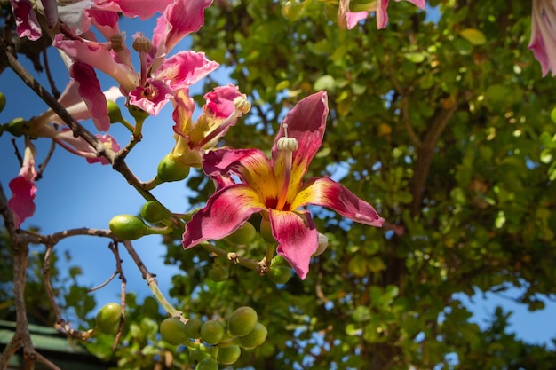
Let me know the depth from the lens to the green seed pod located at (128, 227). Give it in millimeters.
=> It's about 608 millimeters away.
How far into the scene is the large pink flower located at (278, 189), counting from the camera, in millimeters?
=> About 603 millimeters from the camera.
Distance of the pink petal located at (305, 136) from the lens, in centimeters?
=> Around 60.8 centimeters.
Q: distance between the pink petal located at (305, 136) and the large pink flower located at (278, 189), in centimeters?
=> About 3.7 centimeters, straight-line.
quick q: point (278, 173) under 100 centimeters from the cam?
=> yes
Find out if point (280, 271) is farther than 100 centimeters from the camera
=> no
